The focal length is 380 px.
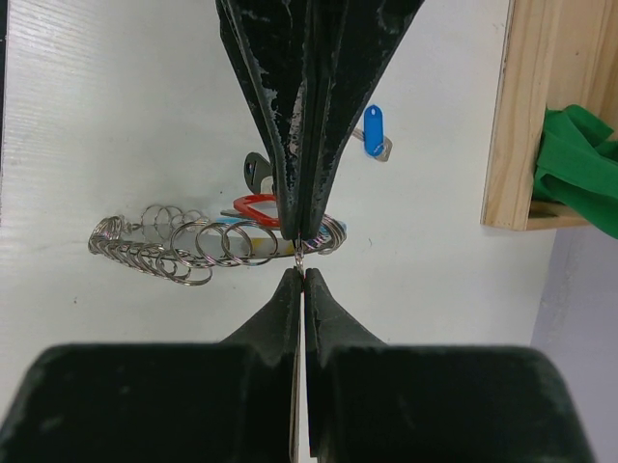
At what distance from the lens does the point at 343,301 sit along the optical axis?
15.32 inches

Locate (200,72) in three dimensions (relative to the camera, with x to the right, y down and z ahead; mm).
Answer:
(-80, -118, 276)

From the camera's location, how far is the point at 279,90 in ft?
0.28

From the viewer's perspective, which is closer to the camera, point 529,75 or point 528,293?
point 529,75

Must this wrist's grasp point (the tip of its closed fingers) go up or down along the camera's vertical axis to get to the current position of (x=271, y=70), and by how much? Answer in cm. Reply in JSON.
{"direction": "up", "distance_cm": 5.3}

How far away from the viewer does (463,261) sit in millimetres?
485

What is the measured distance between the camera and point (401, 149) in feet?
1.29

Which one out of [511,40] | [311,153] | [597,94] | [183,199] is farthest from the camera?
[597,94]

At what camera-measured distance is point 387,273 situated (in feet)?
1.36

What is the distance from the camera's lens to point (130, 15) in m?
0.25

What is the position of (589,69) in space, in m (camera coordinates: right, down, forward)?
(0.414, -0.241, 0.551)

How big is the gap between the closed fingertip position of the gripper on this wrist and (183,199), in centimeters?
17.1

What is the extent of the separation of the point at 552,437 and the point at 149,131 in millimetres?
284

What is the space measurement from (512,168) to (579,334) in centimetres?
33.2

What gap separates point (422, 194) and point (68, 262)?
1.124 feet

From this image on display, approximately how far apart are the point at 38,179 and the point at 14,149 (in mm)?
21

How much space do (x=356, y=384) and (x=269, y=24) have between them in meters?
0.07

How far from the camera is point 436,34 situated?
39.0 centimetres

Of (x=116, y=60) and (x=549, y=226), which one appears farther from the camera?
(x=549, y=226)

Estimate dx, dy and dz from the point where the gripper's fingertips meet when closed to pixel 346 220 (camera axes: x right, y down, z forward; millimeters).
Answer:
(39, -29, 223)

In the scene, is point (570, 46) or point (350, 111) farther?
point (570, 46)

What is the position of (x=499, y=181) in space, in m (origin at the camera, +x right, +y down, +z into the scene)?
(0.235, -0.063, 0.461)

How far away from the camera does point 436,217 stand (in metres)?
0.44

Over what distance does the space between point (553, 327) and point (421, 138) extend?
1.437 feet

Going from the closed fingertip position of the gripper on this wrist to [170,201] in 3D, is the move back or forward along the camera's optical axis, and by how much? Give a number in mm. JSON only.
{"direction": "forward", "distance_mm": 132}

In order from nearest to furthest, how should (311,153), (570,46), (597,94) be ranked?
(311,153) → (570,46) → (597,94)

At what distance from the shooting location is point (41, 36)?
226 millimetres
